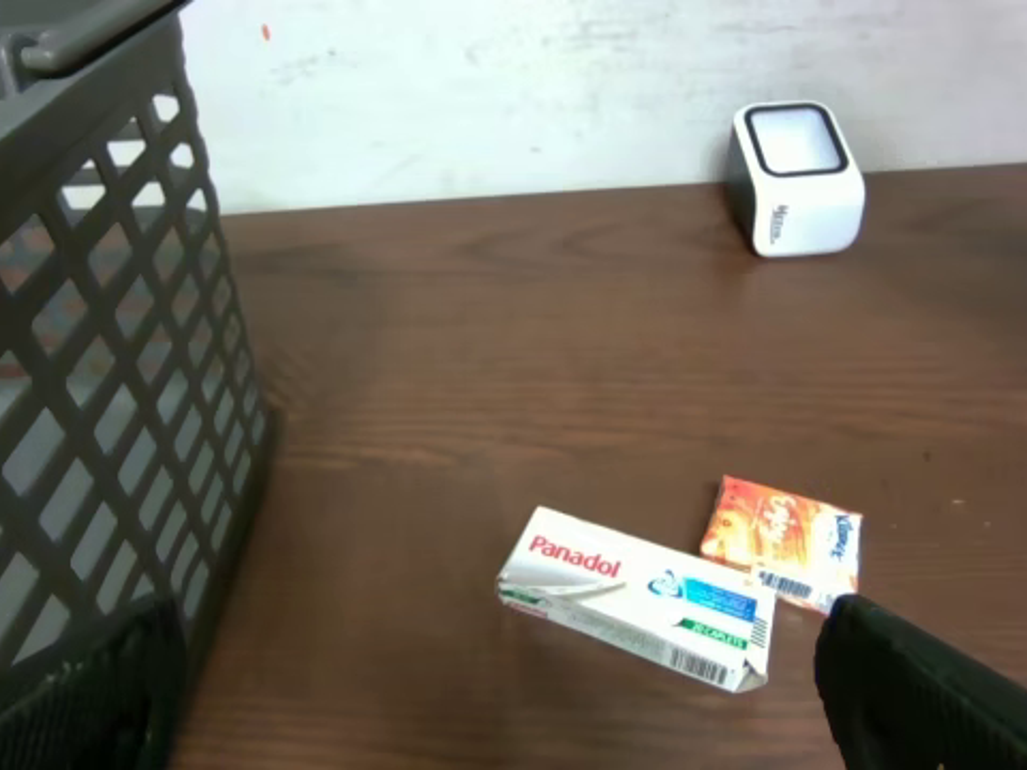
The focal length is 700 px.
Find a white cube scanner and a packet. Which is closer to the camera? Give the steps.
White cube scanner: at (790, 174), depth ≈ 54.1 cm
Packet: at (782, 535), depth ≈ 35.0 cm
Depths: 35.0 < 54.1
Answer: packet
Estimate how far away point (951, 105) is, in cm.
62.5
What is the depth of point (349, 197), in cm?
67.6
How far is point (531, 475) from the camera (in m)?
0.423
